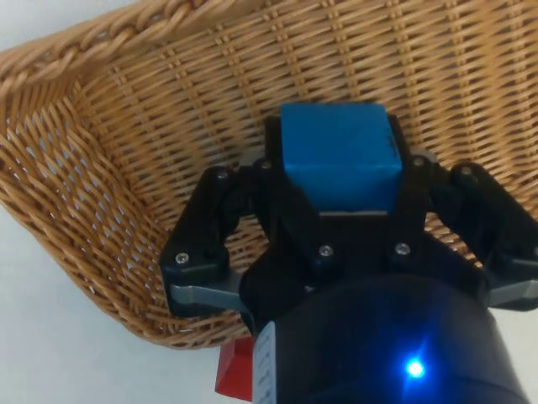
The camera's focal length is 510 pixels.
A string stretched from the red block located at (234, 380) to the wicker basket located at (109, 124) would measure 19.8 cm.
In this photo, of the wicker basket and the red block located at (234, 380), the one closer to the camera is the wicker basket.
